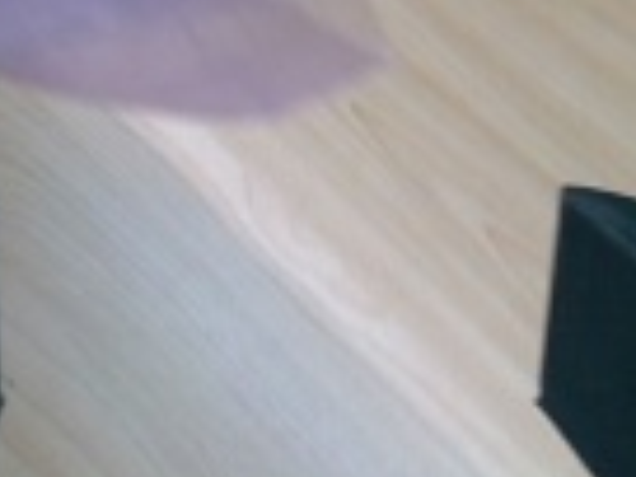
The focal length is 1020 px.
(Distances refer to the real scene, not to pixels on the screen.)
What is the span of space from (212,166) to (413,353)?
10.4 cm

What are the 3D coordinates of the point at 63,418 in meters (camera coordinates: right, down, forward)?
(-0.081, 0.057, 0.318)

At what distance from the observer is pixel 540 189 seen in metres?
0.413

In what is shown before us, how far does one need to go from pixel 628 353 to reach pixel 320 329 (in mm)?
268

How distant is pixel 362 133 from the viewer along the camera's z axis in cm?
41.3

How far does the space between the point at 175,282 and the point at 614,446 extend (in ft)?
0.895

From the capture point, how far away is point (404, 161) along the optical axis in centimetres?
40.8

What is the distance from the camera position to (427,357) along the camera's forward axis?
35.7 cm

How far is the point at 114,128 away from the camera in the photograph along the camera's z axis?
15.42 inches

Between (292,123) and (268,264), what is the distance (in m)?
0.070

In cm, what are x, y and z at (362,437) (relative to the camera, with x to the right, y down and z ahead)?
(1.3, 6.3, 33.5)

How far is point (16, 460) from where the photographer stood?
306 millimetres

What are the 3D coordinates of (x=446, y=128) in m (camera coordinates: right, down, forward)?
(0.051, -0.045, 0.424)

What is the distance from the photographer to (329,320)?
35.9 centimetres

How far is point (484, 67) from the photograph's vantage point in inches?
17.73

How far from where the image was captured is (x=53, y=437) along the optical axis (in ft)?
1.029

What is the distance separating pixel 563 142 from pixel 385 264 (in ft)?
0.345
